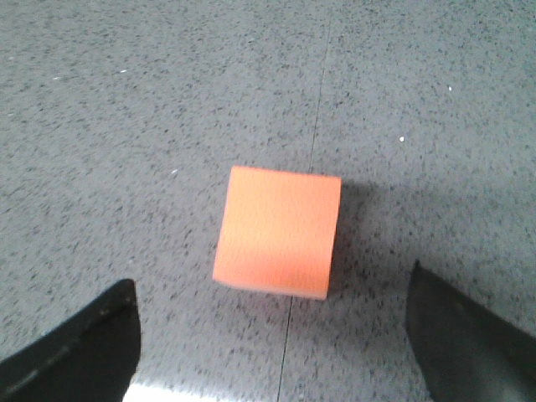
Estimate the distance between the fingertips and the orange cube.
10.2 cm
